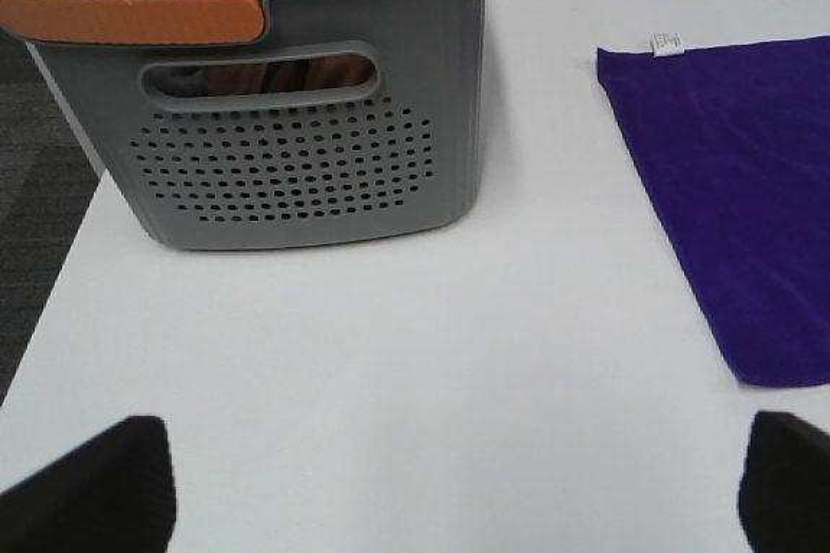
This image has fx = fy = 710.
Q: Must the end effector translate rightward to align with the orange handle at pixel [132, 12]? (Y/N)
A: N
Q: Where along the depth axis is the orange handle at pixel [132, 12], counting from the camera? Give it in centimeters.
A: approximately 32.4 cm
